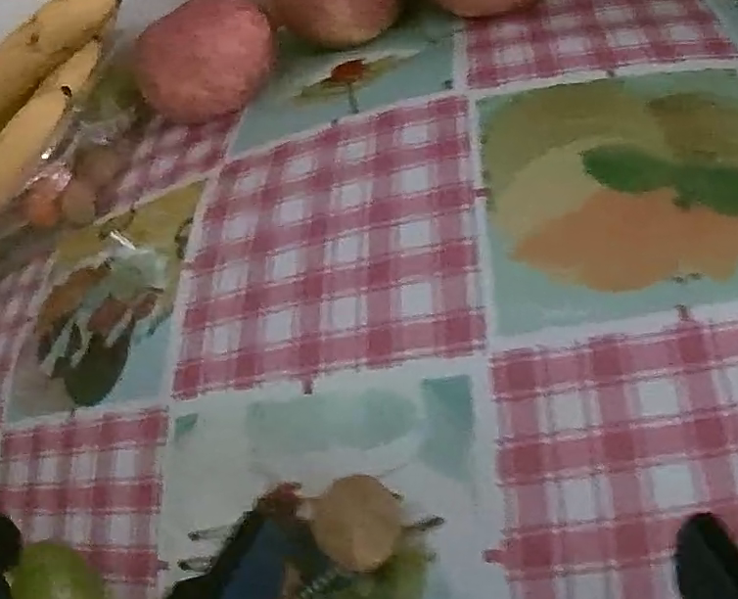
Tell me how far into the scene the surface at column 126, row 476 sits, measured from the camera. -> Roughly 0.21m.
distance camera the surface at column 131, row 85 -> Roughly 0.33m.
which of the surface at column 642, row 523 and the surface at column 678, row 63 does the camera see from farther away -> The surface at column 678, row 63.
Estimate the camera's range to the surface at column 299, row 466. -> Roughly 0.19m.
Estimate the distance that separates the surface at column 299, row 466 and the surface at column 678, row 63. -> Roughly 0.22m.
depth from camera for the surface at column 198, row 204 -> Roughly 0.28m.
